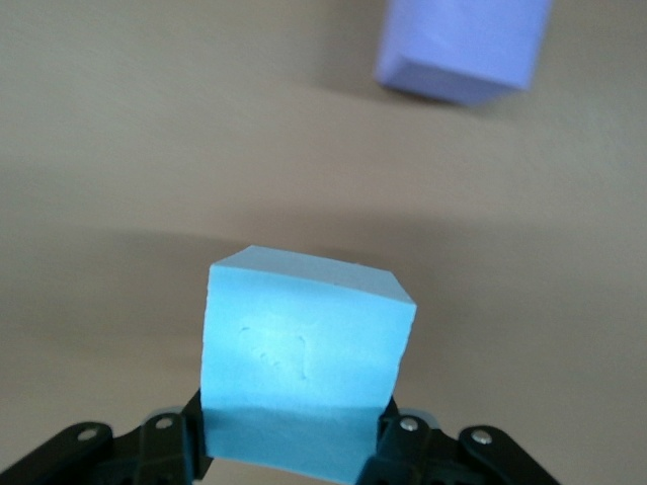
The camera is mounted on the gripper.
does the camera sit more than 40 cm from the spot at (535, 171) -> no
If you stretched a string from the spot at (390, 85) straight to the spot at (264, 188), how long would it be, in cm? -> 9.4 cm
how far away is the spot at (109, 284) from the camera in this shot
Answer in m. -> 0.243 m
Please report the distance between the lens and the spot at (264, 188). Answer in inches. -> 9.4 in
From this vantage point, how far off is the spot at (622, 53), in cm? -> 24.0 cm
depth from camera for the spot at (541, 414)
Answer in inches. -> 11.5 in
